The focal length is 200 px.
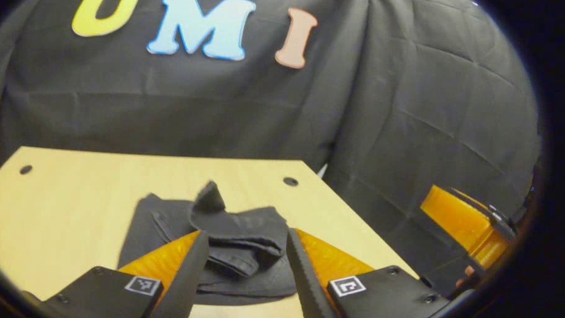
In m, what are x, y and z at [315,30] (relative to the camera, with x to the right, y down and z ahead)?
(0.185, -0.667, 0.724)

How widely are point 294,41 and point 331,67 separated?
0.723 ft

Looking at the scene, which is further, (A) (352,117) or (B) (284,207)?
(A) (352,117)

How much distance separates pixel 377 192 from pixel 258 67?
31.24 inches

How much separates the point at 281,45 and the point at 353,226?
2.693ft

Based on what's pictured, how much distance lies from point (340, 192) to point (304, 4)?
103.4 cm

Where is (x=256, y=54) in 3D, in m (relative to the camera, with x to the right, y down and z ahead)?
(-0.090, -0.490, 0.698)

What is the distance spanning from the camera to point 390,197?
754 mm

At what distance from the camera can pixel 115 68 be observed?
1.593 feet

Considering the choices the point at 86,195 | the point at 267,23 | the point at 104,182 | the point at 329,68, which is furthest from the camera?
the point at 329,68

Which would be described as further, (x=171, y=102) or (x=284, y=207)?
(x=171, y=102)

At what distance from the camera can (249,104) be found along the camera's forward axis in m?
0.794

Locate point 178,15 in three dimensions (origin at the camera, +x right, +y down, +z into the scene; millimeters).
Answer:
(-377, -646, 485)

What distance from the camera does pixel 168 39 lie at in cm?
52.6

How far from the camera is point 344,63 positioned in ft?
2.647

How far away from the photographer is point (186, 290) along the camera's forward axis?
0.239ft

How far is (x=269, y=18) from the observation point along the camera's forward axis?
63.4cm

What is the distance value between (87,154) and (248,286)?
71.1 cm

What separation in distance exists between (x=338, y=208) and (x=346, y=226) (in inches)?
3.16

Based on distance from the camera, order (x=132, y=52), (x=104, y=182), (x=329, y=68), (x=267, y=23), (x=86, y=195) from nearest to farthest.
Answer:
(x=86, y=195)
(x=104, y=182)
(x=132, y=52)
(x=267, y=23)
(x=329, y=68)

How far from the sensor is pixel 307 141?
97.9cm

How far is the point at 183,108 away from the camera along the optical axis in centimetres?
69.3
